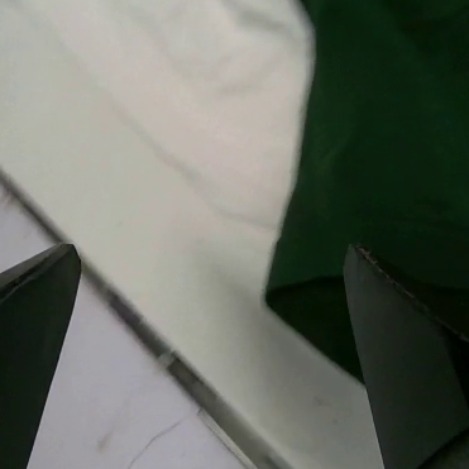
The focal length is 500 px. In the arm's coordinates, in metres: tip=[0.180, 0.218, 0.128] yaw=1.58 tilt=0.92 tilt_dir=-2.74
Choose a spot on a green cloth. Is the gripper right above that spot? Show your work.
Green cloth: pixel (459, 80)
Going straight down, the gripper lands at: (305, 226)
Error right in the image ≈ 0.063 m
Error up in the image ≈ 0.064 m
Image right, in the arm's axes = (cos(yaw), sin(yaw)) = (cos(1.58), sin(1.58)) = (-0.009, 1.000)
Image up, in the arm's axes = (-sin(yaw), cos(yaw)) = (-1.000, -0.009)
Move = error right · image right + error up · image up = 0.063 · (-0.009, 1.000) + 0.064 · (-1.000, -0.009) = (-0.065, 0.062) m
Target = tip + move = (0.180, 0.218) + (-0.065, 0.062) = (0.115, 0.280) m
Length of the move = √((-0.065)² + 0.062²) = 0.090 m
Lined up (within 0.02 m)? 0.090 ≥ 0.02, so no
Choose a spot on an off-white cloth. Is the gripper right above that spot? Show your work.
Off-white cloth: pixel (195, 56)
Going straight down, the gripper lands at: (305, 226)
Error right in the image ≈ -0.071 m
Error up in the image ≈ 0.088 m
Image right, in the arm's axes = (cos(yaw), sin(yaw)) = (cos(1.58), sin(1.58)) = (-0.009, 1.000)
Image up, in the arm's axes = (-sin(yaw), cos(yaw)) = (-1.000, -0.009)
Move = error right · image right + error up · image up = -0.071 · (-0.009, 1.000) + 0.088 · (-1.000, -0.009) = (-0.087, -0.072) m
Target = tip + move = (0.180, 0.218) + (-0.087, -0.072) = (0.093, 0.146) m
Length of the move = √((-0.087)² + (-0.072)²) = 0.113 m
Lined up (within 0.02 m)? 0.113 ≥ 0.02, so no
